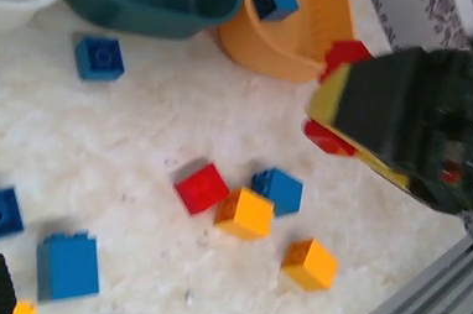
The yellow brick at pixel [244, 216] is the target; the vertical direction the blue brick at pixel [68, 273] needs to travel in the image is up.
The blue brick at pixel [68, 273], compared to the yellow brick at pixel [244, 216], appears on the left side in the image.
